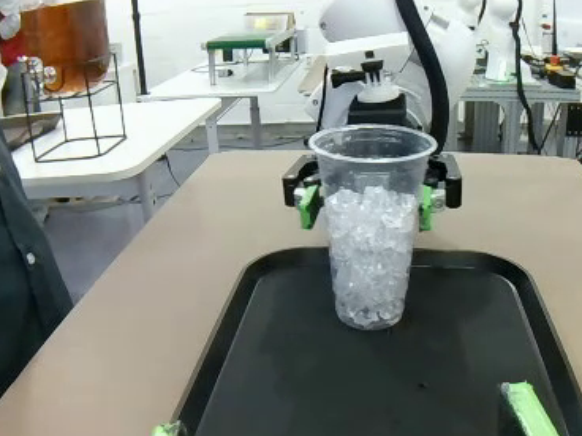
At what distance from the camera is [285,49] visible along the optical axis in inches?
111.27

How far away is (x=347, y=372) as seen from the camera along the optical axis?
1.323 feet

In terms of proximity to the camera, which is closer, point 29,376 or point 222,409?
point 222,409

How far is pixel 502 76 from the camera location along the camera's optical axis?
7.345 ft

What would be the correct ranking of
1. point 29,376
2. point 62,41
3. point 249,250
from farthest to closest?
point 62,41
point 249,250
point 29,376

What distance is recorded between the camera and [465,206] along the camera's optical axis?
0.671m

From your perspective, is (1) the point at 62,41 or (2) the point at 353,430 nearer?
(2) the point at 353,430

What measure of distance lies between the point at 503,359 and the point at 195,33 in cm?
335.8

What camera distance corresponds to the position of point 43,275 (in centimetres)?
51.3

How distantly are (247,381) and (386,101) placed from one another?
27.9cm

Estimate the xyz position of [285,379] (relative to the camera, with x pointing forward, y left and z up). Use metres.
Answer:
(0.399, 0.005, -0.116)

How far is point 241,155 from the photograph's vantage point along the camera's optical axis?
903 millimetres

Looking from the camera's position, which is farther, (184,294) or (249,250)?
(249,250)

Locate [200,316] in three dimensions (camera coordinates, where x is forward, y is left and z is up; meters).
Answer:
(0.486, 0.079, -0.085)

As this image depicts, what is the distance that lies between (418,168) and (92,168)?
2.223 feet

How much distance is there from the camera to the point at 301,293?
1.670 feet

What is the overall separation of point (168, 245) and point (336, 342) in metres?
0.254

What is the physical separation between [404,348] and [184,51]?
131.96 inches

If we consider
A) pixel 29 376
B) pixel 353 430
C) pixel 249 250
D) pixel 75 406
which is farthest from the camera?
pixel 249 250

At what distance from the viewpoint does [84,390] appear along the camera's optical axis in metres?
0.396

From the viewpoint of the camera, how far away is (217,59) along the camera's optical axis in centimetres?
272.8

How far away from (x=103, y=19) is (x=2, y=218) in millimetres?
613

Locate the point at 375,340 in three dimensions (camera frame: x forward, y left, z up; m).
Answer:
(0.435, -0.065, -0.095)
